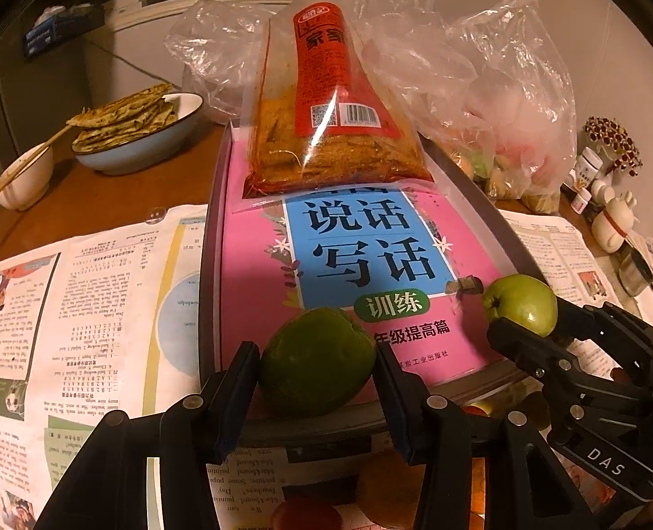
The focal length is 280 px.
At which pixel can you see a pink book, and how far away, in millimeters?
(256, 256), 182 millimeters

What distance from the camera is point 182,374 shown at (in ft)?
0.44

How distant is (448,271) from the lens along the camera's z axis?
194mm

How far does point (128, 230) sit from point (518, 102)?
0.40 metres

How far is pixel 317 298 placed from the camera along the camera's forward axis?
0.17m

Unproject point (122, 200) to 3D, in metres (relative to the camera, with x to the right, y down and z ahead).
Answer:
(-0.205, -0.067, 0.221)

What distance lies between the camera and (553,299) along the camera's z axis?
0.12 m

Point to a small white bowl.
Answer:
(26, 184)

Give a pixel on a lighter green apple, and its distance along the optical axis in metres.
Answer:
[521, 304], 0.124 metres

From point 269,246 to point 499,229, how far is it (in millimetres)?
191

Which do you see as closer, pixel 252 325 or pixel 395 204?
pixel 252 325

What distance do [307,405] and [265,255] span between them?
4.39 inches

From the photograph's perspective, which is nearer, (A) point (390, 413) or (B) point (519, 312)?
(A) point (390, 413)

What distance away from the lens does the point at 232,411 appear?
74mm

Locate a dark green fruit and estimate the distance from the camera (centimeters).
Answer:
(317, 365), 9.3 centimeters

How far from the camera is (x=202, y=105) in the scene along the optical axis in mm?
276

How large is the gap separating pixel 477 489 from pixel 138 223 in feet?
0.98

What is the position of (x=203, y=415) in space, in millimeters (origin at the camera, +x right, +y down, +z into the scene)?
(-35, 43, 66)

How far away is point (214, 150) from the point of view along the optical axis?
0.29 m

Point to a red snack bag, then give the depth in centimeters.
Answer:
(328, 116), 20.6 centimeters

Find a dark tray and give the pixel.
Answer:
(209, 283)

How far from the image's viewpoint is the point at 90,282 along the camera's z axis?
0.16m

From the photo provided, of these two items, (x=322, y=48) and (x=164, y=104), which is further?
(x=164, y=104)
